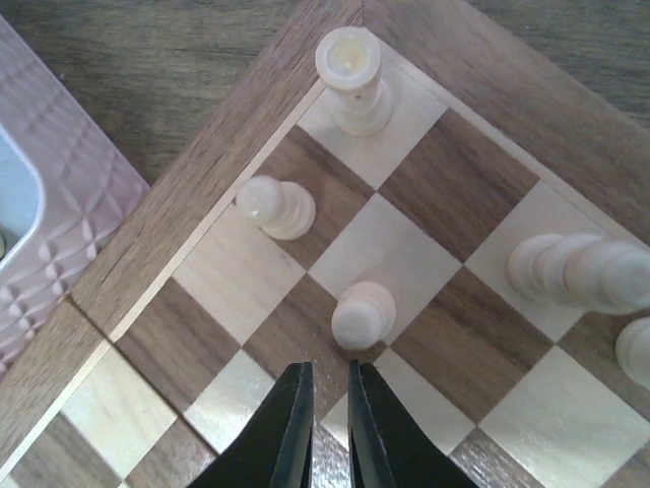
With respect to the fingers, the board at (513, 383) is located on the right.
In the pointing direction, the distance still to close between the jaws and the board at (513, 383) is 0.7 centimeters.
